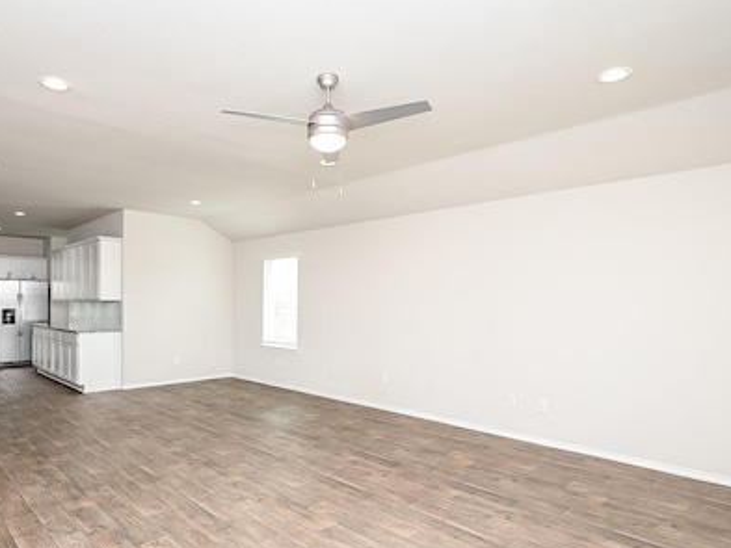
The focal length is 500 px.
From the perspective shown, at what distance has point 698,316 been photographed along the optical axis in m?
4.22

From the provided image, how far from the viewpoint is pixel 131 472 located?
12.3 ft

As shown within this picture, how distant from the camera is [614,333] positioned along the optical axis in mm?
4622

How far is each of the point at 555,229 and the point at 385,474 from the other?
2.83m

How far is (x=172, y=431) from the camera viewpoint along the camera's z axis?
4959 millimetres

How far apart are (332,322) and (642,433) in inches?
155

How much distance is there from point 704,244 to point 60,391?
7.94 m

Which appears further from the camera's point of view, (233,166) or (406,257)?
(406,257)

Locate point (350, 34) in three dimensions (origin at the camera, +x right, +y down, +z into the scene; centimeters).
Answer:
(-9, -117, 251)

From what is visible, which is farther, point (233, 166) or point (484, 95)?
point (233, 166)

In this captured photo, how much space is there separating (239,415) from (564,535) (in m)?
3.87

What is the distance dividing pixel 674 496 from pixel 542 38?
10.7 ft

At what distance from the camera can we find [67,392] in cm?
681

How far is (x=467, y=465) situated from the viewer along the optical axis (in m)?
4.25

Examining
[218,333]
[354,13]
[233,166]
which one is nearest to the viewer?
[354,13]

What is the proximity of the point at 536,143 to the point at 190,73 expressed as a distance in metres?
2.80

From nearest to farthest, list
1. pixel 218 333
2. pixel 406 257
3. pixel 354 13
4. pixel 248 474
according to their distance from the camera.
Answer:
pixel 354 13 < pixel 248 474 < pixel 406 257 < pixel 218 333

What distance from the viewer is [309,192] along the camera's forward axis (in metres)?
6.10

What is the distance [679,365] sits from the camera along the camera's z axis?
4.28 meters

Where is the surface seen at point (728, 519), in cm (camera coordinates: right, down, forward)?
(231, 159, 336)

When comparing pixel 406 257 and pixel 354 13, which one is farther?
pixel 406 257

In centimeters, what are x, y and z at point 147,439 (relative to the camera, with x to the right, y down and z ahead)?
(-216, 164, 466)

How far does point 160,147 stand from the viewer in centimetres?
428
